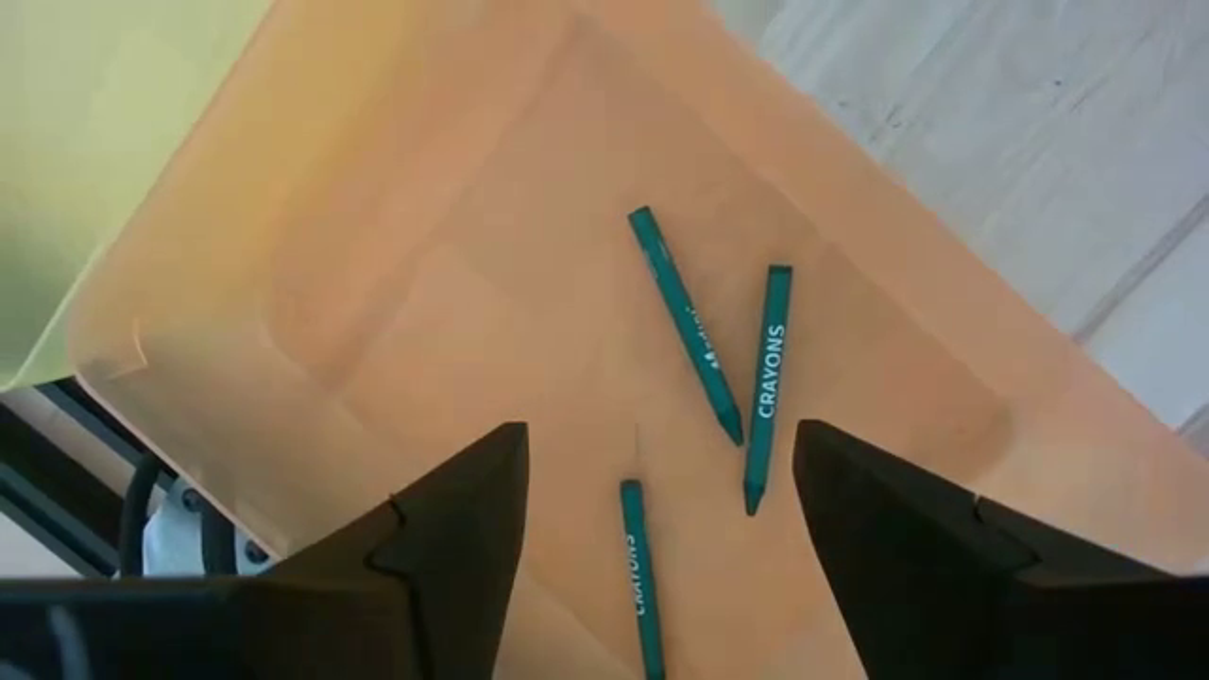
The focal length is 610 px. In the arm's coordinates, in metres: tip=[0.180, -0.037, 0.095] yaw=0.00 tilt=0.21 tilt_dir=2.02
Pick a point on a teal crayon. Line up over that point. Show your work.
Teal crayon: pixel (694, 340)
Spot straight below the gripper: (667, 352)
Offset right in the picture ≈ 0.009 m
Offset up in the picture ≈ 0.005 m
Picture right, in the arm's axes = (cos(yaw), sin(yaw)) = (cos(0.00), sin(0.00)) = (1.000, 0.000)
Picture up, in the arm's axes = (-sin(yaw), cos(yaw)) = (0.000, 1.000)
Move = offset right * picture right + offset up * picture up = 0.009 * (1.000, 0.000) + 0.005 * (0.000, 1.000) = (0.009, 0.005) m
Target = tip + move = (0.180, -0.037) + (0.009, 0.005) = (0.189, -0.032) m
Distance to move = sqrt(0.009^2 + 0.005^2) = 0.010 m
Lined up already (within 0.02 m)? 0.010 < 0.02, so yes
